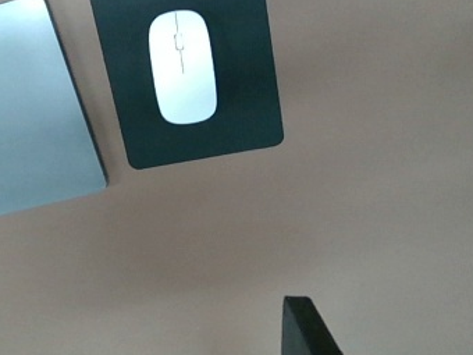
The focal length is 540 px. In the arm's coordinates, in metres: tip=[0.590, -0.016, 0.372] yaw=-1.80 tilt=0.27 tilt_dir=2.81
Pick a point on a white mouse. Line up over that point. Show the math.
White mouse: pixel (184, 74)
Where the gripper would land: (157, 35)
Error right in the image ≈ 0.024 m
Error up in the image ≈ -0.036 m
Image right, in the arm's axes = (cos(yaw), sin(yaw)) = (cos(-1.80), sin(-1.80)) = (-0.227, -0.974)
Image up, in the arm's axes = (-sin(yaw), cos(yaw)) = (0.974, -0.227)
Move = error right × image right + error up × image up = 0.024 × (-0.227, -0.974) + (-0.036) × (0.974, -0.227) = (-0.041, -0.015) m
New position = tip + move = (0.590, -0.016) + (-0.041, -0.015) = (0.549, -0.031) m
Length of the move = √((-0.041)² + (-0.015)²) = 0.044 m
Already lined up (within 0.02 m)? 0.044 ≥ 0.02, so no
